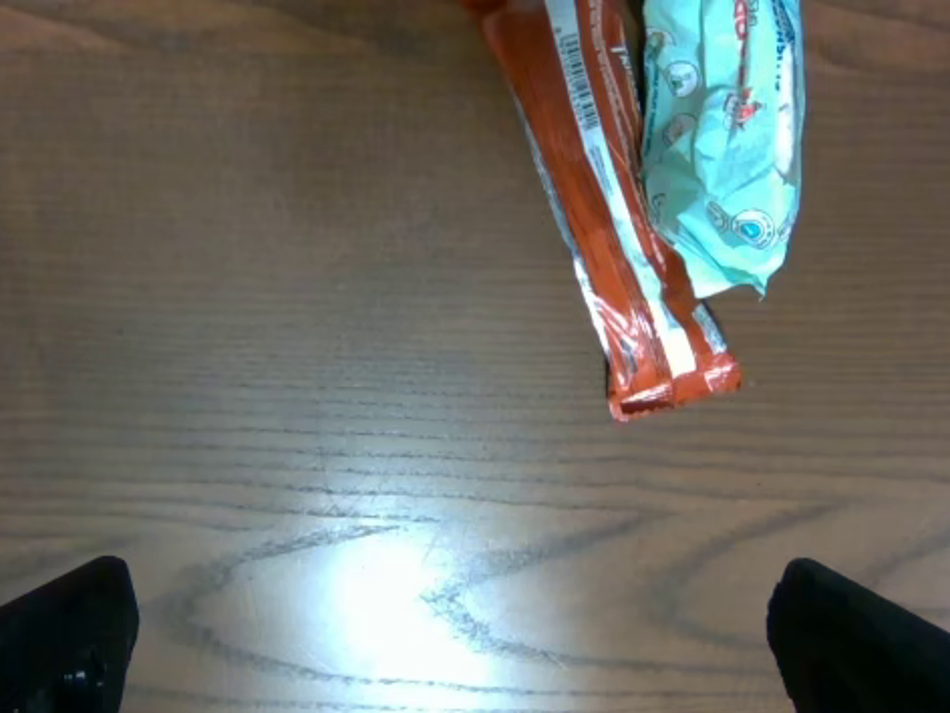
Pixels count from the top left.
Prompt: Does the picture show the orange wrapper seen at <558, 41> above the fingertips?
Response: Yes

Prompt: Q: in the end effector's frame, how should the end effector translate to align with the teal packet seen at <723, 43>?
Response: Right: 8.7cm, up: 7.3cm

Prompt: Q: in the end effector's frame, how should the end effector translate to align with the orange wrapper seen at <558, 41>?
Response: Right: 3.6cm, up: 7.3cm

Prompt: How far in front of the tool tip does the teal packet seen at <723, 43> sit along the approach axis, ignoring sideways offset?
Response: 15.7cm

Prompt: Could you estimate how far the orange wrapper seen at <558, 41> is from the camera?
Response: 21.4cm

